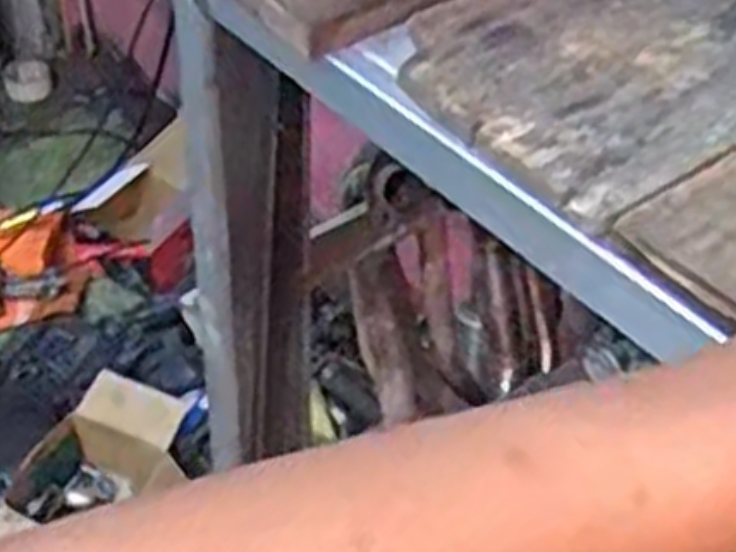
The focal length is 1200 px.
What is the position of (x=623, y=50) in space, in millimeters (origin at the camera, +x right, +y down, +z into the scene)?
(116, -104, 562)

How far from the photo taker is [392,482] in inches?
11.72

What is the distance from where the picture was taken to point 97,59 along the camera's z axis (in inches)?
84.12

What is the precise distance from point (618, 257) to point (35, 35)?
1906 mm

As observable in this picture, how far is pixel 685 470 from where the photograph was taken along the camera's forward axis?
0.310 meters

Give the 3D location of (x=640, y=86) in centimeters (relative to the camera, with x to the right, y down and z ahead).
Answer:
(11.9, -8.4, 54.2)

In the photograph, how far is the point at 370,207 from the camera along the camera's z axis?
0.911 meters

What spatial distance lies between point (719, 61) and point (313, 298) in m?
0.453

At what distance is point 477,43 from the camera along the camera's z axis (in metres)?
0.556

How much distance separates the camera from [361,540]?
0.934 feet

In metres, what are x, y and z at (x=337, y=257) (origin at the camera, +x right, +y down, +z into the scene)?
(-0.024, -0.015, 0.929)

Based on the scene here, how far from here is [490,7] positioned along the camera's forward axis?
57.7 centimetres

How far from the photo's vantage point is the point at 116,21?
209.7 cm

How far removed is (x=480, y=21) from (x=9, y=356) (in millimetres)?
1293

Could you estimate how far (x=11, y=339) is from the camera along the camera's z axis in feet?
5.681

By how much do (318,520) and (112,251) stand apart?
5.124ft
